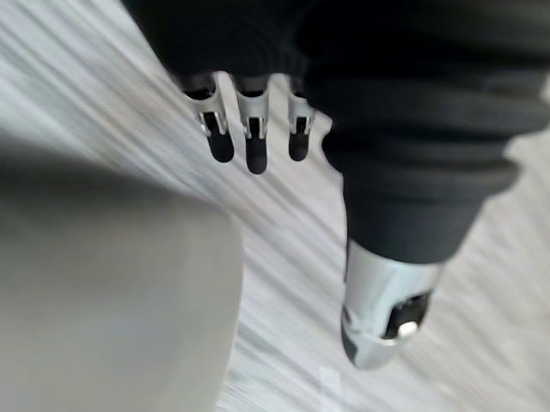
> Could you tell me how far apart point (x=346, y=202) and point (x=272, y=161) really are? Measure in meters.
0.520 m
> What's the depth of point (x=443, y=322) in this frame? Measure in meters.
0.772 m
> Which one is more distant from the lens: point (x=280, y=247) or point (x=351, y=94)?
point (x=280, y=247)
